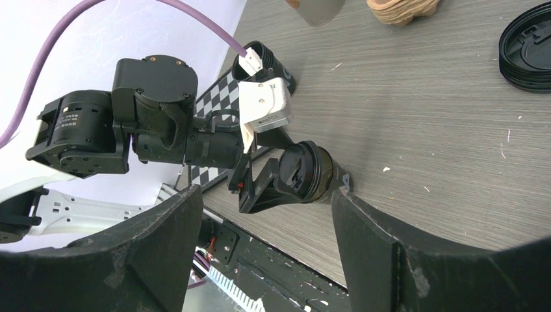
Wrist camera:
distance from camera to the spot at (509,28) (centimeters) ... 33
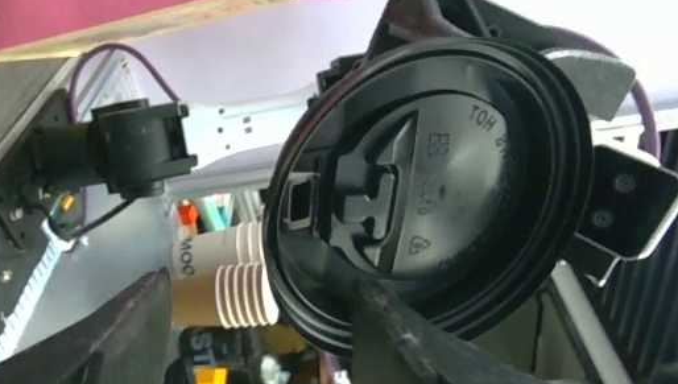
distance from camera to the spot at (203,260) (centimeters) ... 86
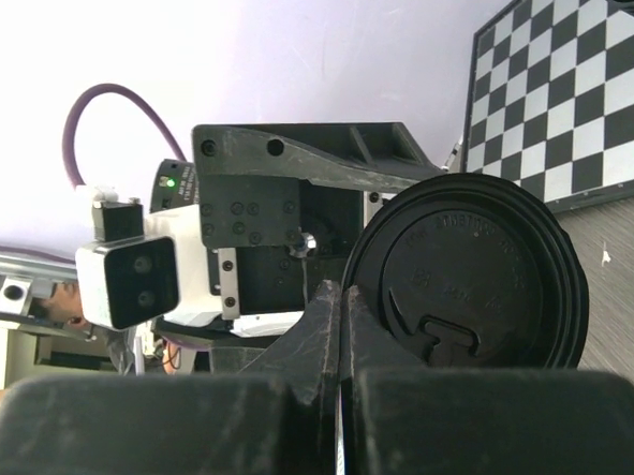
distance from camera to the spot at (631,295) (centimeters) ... 38
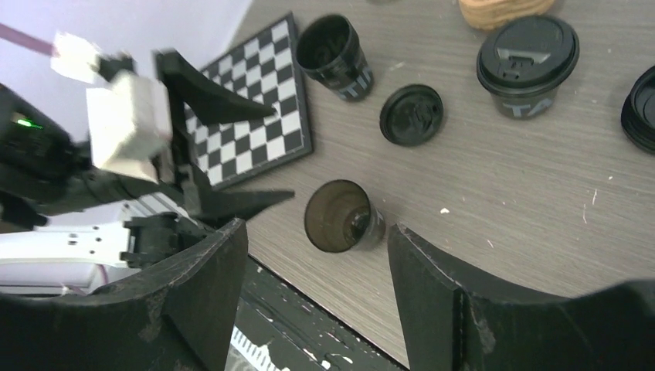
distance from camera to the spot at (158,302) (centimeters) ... 7
